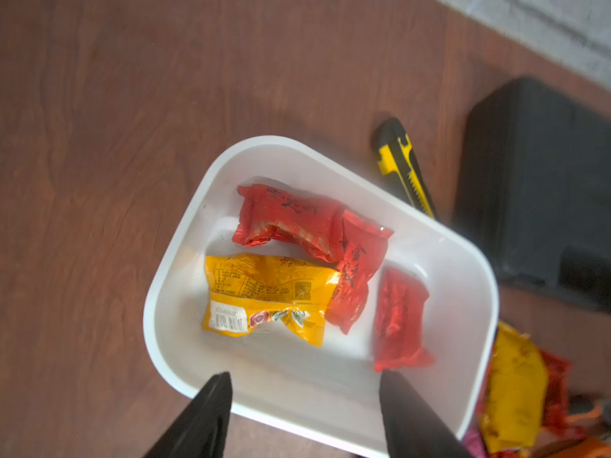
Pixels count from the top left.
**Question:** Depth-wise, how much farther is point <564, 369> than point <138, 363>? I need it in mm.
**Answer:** 71 mm

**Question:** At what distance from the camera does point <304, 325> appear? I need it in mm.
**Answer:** 190 mm

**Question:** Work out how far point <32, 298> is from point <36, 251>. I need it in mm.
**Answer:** 33 mm

